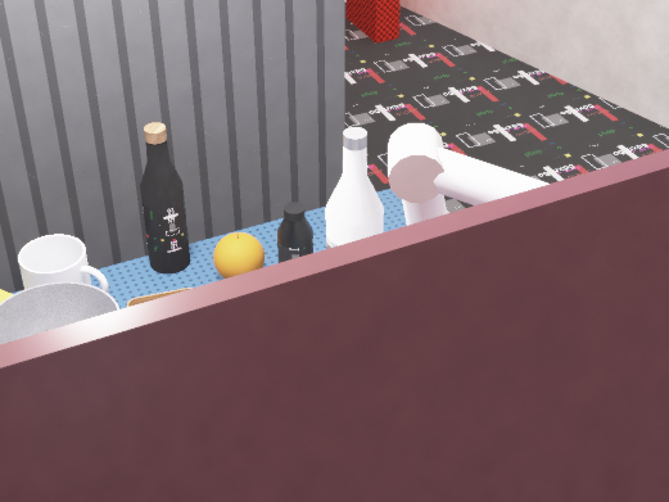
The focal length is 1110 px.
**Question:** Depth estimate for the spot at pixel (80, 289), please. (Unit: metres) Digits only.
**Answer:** 1.48

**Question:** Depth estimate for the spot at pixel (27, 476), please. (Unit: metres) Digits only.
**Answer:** 0.68

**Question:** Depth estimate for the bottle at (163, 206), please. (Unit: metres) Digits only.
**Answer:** 1.57

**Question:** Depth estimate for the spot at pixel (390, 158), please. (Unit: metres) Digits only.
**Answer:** 1.15

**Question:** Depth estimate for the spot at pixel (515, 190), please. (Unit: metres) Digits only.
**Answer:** 1.11

